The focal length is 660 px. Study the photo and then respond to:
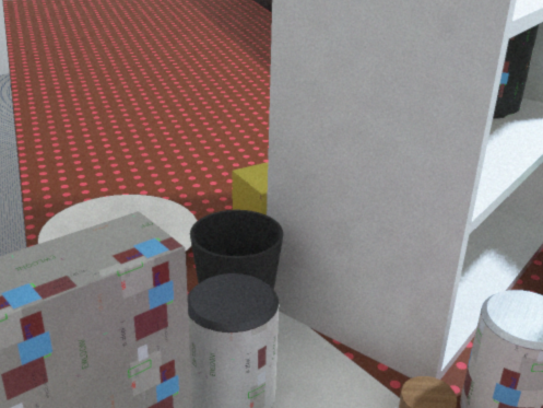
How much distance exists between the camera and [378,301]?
0.593 meters

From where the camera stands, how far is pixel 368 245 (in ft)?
1.892

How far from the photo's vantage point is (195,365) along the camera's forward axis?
0.527 meters

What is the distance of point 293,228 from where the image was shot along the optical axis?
0.628 m

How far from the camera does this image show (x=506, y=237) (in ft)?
2.638

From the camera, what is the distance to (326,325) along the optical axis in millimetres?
649

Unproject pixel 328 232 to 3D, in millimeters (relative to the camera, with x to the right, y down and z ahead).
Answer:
(52, 26, 601)

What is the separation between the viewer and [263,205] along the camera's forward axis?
765 mm

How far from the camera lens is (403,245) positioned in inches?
21.75

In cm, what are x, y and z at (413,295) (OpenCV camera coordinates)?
(12.4, 8.0, 56.6)

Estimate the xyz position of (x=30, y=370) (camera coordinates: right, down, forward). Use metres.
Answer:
(-0.134, 0.093, 0.377)

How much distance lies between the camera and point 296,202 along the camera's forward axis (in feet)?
2.011
